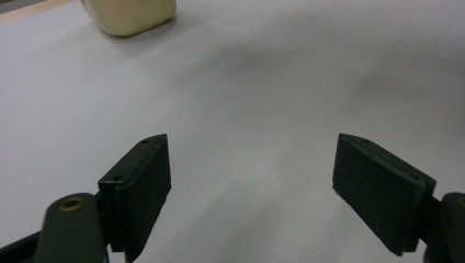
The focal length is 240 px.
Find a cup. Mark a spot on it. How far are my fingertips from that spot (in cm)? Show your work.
Where the fingertips would meet: at (252, 147), depth ≈ 11.4 cm
Cup: at (132, 13), depth ≈ 22.8 cm
Ahead = object depth − fingertip depth = 22.8 − 11.4 = 11.4 cm
Right of the fingertips ≈ -10.7 cm
Down from the fingertips ≈ -12.2 cm
Straight-line distance = √(ahead² + right² + down²) = √(11.4² + (-10.7)² + (-12.2)²) = 19.8 cm
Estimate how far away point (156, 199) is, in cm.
8.2
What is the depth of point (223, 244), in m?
0.122
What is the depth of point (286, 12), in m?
0.276
